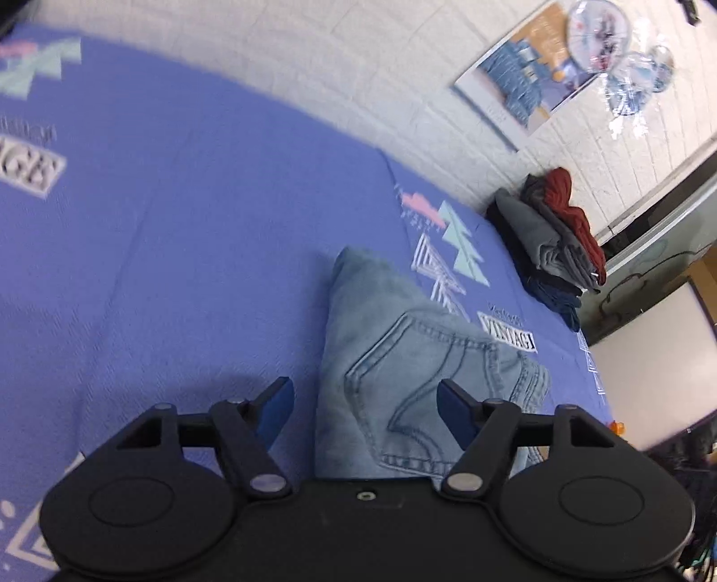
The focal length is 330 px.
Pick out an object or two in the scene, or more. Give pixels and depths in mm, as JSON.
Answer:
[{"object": "white brick wall", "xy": [359, 67], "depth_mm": 394}, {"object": "jeans", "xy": [403, 358], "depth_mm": 193}, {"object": "purple bedsheet", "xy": [202, 224], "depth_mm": 194}]

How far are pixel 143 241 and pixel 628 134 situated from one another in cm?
88.1

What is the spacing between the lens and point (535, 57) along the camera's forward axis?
1.253 feet

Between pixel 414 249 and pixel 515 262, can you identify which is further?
pixel 515 262

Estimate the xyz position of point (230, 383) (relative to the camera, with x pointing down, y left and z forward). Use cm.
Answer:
(4.0, 6.8, 15.4)

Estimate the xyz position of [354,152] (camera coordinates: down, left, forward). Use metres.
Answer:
(-0.198, 0.016, 0.404)

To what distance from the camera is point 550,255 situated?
1.802 ft

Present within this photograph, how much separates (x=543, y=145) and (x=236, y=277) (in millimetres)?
631

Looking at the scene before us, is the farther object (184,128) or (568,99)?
(568,99)

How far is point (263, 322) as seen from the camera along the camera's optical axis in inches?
7.41

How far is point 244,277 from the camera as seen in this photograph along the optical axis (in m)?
0.196

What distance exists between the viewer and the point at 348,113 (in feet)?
1.499

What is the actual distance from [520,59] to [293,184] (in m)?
0.442

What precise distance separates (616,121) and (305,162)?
2.198 ft

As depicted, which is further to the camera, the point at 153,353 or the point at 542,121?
the point at 542,121

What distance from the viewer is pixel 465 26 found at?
1.129ft

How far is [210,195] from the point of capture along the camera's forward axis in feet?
0.692

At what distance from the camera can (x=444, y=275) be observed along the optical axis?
375 millimetres
